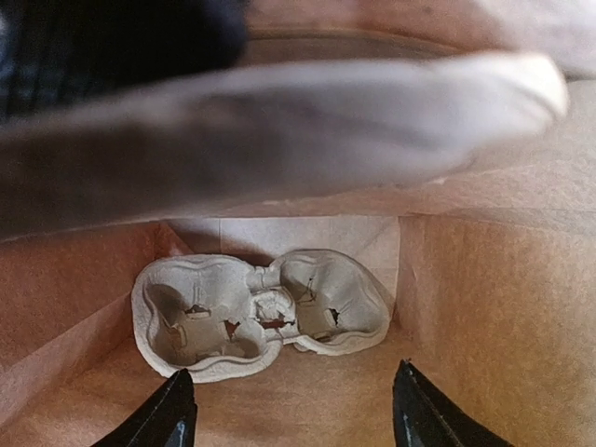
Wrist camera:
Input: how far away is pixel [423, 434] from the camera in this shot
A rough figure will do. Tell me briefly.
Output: About 68 mm from the camera.
